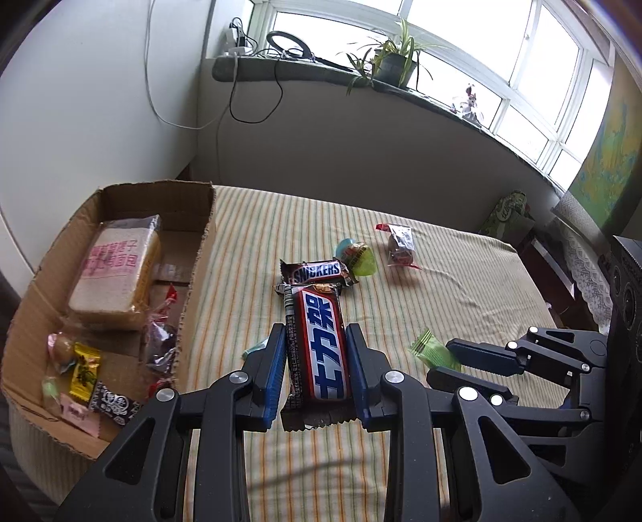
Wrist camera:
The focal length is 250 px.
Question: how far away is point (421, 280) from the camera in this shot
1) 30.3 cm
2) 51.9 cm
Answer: 1

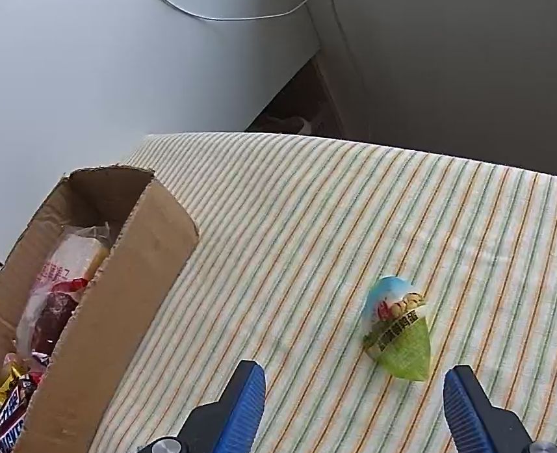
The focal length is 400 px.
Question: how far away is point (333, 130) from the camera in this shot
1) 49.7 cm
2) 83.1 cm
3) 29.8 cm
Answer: 2

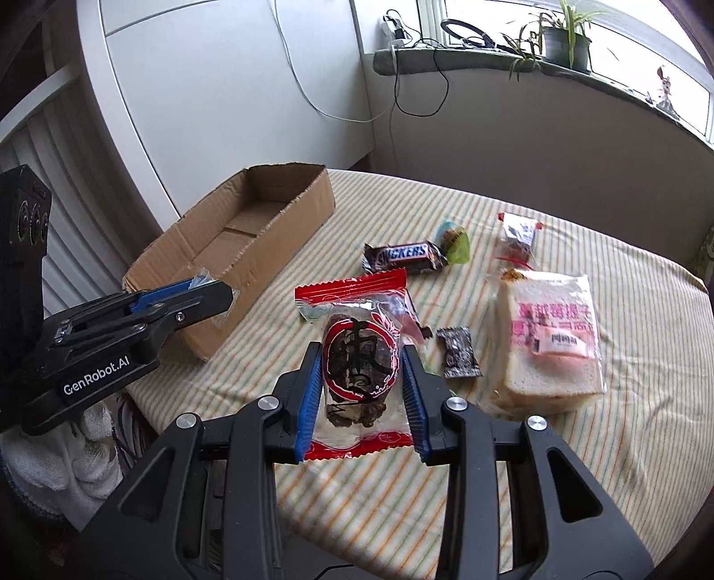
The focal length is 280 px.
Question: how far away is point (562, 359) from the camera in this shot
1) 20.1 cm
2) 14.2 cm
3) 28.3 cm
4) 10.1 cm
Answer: 2

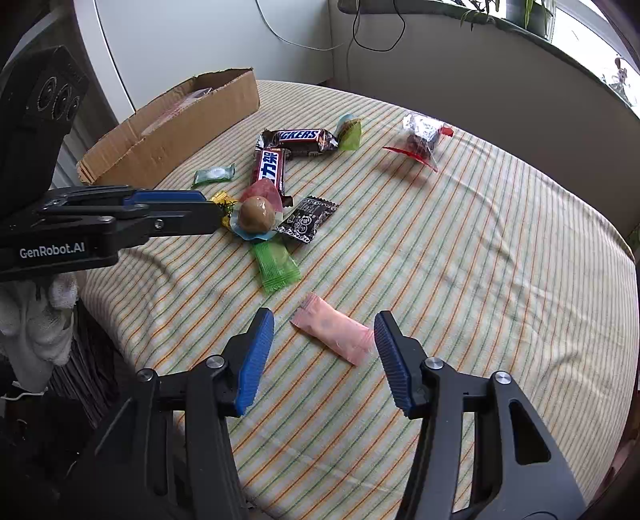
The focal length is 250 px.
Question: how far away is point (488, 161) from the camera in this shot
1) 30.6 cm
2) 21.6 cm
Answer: 2

